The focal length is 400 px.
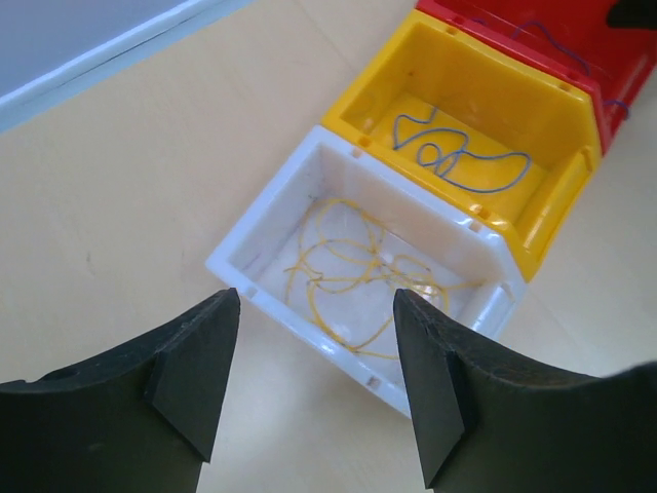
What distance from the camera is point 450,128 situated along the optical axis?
0.343 m

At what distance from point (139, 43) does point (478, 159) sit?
1.144 ft

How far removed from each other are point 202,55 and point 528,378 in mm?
413

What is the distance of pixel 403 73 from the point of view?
32.4 cm

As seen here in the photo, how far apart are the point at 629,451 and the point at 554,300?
1.006ft

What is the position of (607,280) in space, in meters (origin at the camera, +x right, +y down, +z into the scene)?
(0.216, 0.022, 0.312)

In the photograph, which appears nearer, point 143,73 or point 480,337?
point 480,337

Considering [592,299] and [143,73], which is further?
[143,73]

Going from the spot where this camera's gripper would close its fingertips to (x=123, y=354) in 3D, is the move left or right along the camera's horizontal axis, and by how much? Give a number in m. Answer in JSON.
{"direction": "left", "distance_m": 0.039}

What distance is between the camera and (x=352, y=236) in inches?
12.72

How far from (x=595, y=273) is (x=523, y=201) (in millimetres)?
79

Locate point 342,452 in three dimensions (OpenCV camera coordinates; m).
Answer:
(0.008, 0.143, 0.285)

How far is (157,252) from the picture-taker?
0.332 m

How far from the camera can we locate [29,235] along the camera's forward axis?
1.116 ft

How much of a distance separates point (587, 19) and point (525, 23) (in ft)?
0.167

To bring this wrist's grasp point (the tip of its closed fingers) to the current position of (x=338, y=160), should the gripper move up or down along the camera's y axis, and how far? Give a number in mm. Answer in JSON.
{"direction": "up", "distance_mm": 78}

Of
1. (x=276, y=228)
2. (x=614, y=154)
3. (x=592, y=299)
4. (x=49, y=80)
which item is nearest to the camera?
(x=276, y=228)

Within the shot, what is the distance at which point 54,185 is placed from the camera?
35.2 centimetres

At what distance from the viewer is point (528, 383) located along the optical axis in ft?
0.204

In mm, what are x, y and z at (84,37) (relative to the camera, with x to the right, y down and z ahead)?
(-233, -203, 375)

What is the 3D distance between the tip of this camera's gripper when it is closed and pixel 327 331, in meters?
0.160

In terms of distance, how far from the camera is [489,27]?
1.207 ft

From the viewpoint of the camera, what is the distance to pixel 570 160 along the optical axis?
11.61 inches

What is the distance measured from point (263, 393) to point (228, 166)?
0.628ft

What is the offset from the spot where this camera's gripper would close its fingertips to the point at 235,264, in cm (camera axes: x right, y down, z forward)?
(-5.6, -0.8, 10.9)

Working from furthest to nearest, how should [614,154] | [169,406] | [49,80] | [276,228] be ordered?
[49,80]
[614,154]
[276,228]
[169,406]
